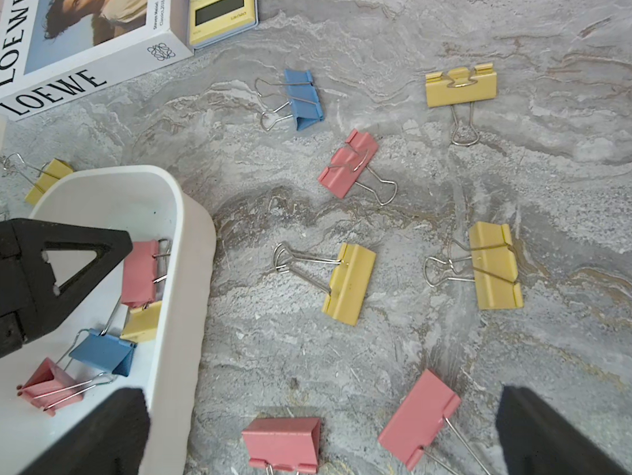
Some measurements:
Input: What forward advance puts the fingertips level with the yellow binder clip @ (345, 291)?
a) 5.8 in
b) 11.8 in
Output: a) 5.8 in
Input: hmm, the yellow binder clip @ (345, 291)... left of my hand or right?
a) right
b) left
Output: a) right
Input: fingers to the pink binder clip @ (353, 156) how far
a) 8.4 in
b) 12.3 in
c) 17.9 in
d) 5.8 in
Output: a) 8.4 in
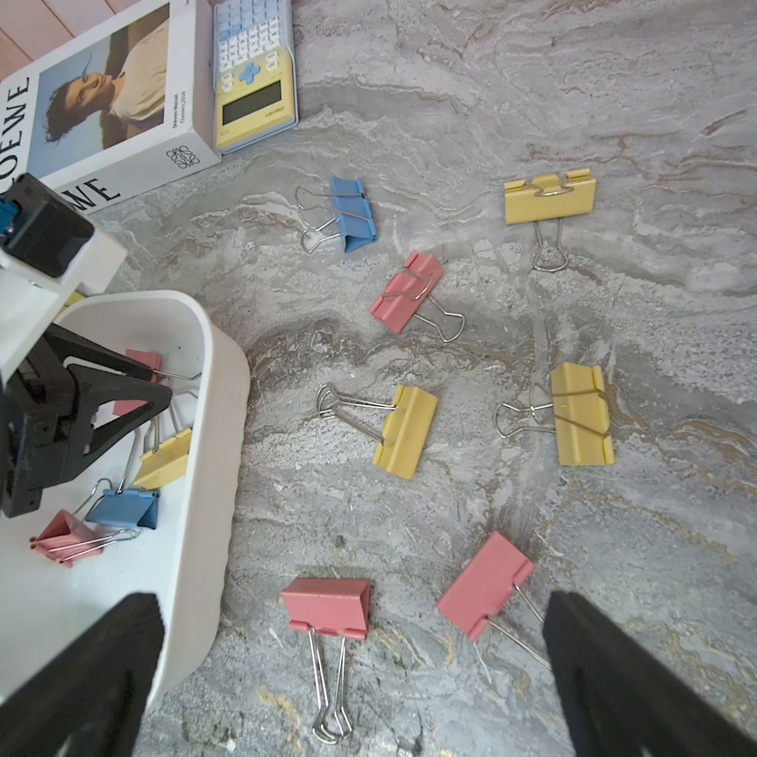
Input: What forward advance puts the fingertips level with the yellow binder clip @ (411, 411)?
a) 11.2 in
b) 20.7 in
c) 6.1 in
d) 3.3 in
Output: c) 6.1 in
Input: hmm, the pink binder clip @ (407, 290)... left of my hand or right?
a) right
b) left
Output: a) right
